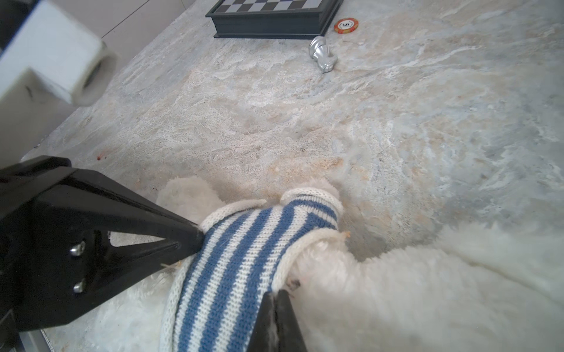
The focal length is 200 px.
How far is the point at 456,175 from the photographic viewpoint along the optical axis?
196 mm

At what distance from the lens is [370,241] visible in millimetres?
187

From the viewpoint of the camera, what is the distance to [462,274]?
93 mm

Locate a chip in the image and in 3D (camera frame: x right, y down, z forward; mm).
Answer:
(346,25), at (129, -265, 343)

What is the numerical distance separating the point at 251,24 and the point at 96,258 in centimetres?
43.6

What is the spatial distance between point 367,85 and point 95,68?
0.293 metres

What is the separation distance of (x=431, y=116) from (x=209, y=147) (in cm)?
28.5

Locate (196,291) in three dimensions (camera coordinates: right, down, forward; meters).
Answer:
(-0.042, 0.054, 0.112)

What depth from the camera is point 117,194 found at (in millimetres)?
117

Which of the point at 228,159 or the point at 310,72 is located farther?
the point at 310,72

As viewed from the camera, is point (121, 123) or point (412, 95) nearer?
point (412, 95)

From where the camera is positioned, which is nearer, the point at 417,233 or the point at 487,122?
the point at 417,233

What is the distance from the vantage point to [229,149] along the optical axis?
0.282m

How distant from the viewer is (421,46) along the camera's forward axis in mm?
284

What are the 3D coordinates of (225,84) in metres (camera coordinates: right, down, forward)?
(-0.082, -0.174, 0.352)

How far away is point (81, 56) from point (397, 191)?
24.7 cm

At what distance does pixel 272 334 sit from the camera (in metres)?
0.068

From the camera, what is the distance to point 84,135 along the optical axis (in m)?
0.387
